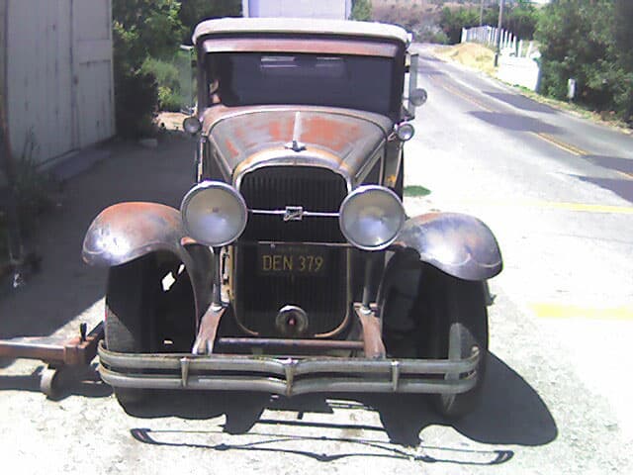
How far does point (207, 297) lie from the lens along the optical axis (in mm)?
4480

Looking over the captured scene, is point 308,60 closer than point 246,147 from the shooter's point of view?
No

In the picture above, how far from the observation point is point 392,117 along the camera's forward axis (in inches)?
221

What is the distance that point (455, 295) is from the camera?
14.7ft

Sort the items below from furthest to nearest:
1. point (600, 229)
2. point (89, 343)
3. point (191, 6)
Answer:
point (191, 6)
point (600, 229)
point (89, 343)

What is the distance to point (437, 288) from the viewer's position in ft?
15.5

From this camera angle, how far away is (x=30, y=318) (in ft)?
19.5

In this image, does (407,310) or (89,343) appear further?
(407,310)

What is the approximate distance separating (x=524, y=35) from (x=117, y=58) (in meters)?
63.0

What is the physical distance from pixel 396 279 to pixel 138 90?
1040 cm

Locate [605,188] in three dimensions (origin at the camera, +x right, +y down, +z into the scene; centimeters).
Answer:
(474, -80, 1265)

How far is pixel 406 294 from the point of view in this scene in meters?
5.34

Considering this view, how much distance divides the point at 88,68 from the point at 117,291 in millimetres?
9119

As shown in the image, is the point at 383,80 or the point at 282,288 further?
the point at 383,80

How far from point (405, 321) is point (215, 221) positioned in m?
1.81

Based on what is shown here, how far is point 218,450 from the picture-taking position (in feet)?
13.9

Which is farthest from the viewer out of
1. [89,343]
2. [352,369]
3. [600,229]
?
[600,229]

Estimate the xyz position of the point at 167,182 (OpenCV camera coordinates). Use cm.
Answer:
(-211, -78, 1097)

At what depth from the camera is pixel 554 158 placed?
1554cm

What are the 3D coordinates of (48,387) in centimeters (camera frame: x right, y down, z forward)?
(-162, 91, 467)

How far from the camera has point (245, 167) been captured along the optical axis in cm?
431

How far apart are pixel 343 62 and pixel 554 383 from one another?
2679 mm

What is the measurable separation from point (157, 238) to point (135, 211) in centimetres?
31
